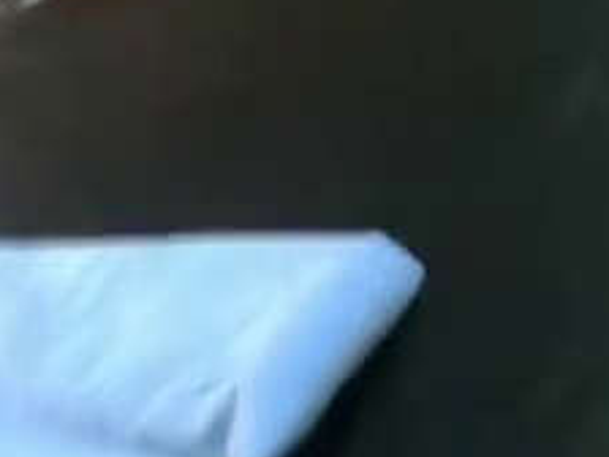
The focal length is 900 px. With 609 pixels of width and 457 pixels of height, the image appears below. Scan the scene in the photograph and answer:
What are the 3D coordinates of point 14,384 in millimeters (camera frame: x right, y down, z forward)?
(-107, 57, 316)

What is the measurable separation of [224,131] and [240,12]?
116 millimetres

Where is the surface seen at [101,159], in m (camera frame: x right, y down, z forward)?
(-0.105, -0.035, 0.452)

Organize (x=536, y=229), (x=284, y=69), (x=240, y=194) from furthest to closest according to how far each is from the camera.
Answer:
(x=284, y=69) > (x=240, y=194) > (x=536, y=229)

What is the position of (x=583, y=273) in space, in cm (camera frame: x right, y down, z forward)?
(7.9, 1.3, 26.8)

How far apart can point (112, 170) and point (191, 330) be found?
166 millimetres

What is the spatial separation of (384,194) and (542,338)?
0.10 meters

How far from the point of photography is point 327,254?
29.3 cm

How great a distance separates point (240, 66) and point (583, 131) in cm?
19.8

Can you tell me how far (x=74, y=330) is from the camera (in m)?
0.32

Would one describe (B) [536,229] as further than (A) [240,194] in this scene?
No

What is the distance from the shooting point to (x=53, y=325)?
1.090ft

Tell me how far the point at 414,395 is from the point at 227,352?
59mm

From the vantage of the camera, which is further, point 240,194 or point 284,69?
point 284,69

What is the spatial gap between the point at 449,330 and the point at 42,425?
13.9 centimetres

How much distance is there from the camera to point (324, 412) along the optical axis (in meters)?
0.27

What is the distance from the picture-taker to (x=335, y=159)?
1.193 feet

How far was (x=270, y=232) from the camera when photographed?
34.6cm

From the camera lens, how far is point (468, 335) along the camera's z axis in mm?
269

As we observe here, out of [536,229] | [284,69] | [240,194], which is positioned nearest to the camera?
[536,229]

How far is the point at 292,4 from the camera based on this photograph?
0.48 metres

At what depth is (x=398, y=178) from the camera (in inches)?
13.33
